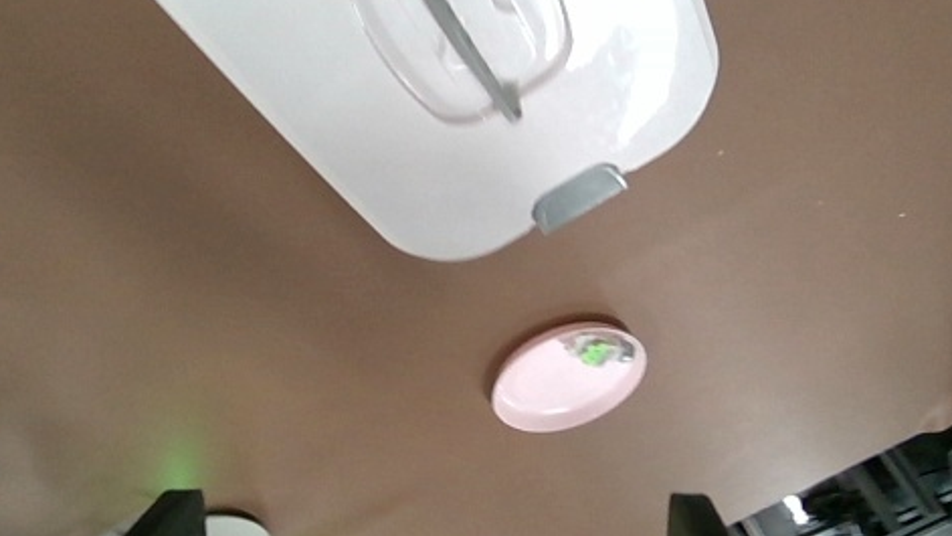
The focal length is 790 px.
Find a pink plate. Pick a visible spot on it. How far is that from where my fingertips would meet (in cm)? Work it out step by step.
Where the fingertips would meet: at (436, 535), depth ~ 16.4 cm
Pink plate: at (570, 373), depth ~ 90.0 cm
Ahead = object depth - fingertip depth = 90.0 - 16.4 = 73.6 cm
Right of the fingertips ~ 10.8 cm
Down from the fingertips ~ 9.1 cm
Straight-line distance = sqrt(ahead**2 + right**2 + down**2) = sqrt(73.6**2 + 10.8**2 + 9.1**2) = 74.9 cm
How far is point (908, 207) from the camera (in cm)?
87.6
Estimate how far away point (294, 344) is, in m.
0.760
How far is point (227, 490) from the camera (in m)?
0.892
